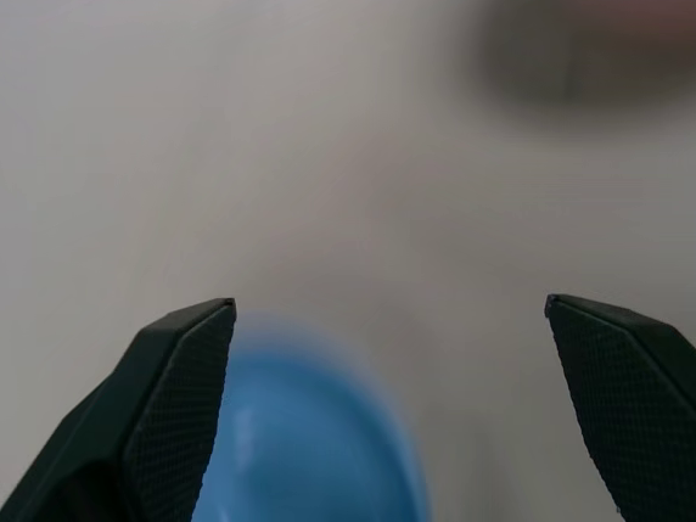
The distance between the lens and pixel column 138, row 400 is 6 centimetres.
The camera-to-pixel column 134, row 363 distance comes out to 7 centimetres.
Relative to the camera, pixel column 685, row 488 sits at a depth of 6 centimetres.
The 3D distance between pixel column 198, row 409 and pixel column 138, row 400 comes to 2 centimetres.
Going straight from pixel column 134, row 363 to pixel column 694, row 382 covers 8 centimetres.
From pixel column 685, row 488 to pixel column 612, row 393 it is 2 centimetres.
